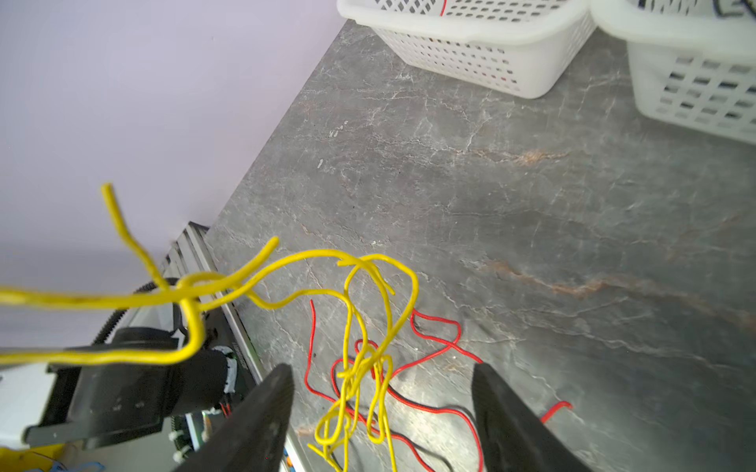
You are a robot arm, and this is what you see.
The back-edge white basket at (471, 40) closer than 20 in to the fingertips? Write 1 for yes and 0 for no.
1

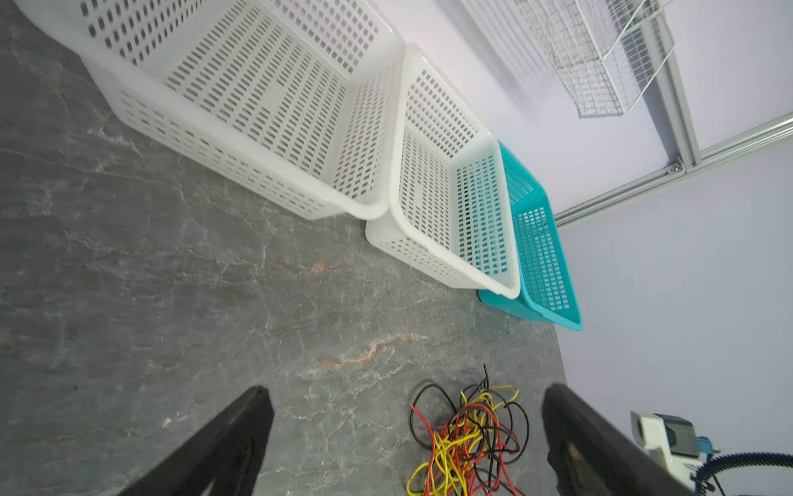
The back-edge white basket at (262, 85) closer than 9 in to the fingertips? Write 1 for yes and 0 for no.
0

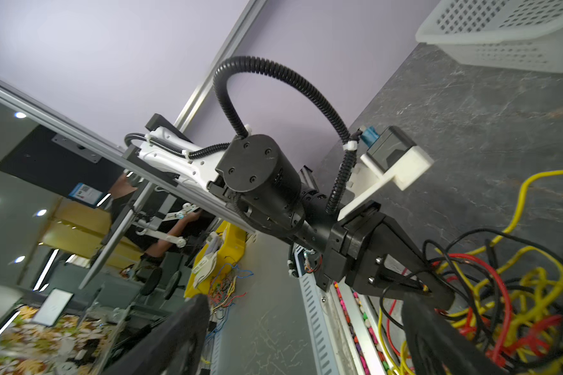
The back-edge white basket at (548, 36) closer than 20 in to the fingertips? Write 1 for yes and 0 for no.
1

